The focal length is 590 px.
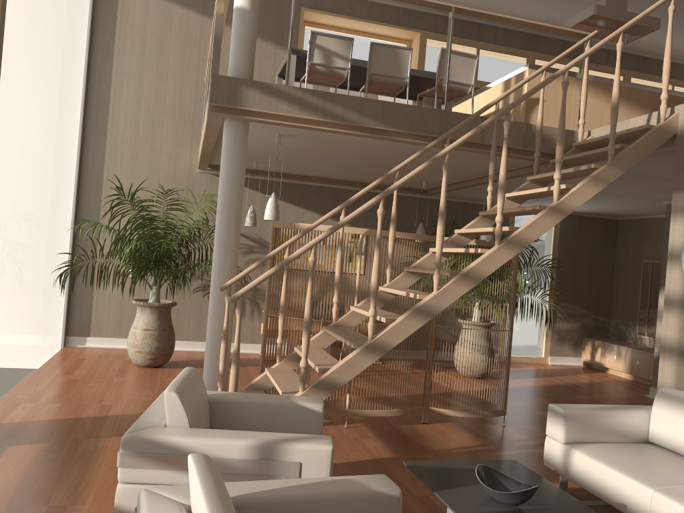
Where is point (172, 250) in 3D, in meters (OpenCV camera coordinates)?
(-1.89, -0.07, 6.61)

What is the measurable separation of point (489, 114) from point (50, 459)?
5764mm

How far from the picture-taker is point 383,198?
3.76 meters

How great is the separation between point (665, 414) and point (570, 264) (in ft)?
19.8

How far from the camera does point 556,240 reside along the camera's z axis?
9.29 m

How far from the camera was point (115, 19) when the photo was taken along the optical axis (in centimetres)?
756

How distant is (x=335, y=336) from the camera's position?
13.8ft

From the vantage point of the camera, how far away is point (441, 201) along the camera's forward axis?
12.7 feet

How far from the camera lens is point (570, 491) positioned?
3.82 meters

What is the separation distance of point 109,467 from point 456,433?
108 inches

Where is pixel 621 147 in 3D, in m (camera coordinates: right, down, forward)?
(2.03, -0.79, 4.29)

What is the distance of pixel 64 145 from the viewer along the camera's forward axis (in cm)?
651

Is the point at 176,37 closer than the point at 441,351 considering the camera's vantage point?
Yes

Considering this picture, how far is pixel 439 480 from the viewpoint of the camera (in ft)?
9.83

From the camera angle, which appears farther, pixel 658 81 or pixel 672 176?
pixel 658 81

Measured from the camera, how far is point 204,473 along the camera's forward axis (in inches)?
66.1

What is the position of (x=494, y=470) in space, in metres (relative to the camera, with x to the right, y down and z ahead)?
(0.75, 1.06, 2.93)

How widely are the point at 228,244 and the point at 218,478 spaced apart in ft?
10.3

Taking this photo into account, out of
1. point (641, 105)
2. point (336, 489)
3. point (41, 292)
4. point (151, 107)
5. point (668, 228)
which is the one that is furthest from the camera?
point (151, 107)

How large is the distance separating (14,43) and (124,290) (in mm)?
3802

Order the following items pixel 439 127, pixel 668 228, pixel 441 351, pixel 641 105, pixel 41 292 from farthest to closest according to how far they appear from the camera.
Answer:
pixel 441 351 → pixel 668 228 → pixel 641 105 → pixel 41 292 → pixel 439 127

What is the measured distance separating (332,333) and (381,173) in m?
3.50

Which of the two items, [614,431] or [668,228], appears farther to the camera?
[668,228]
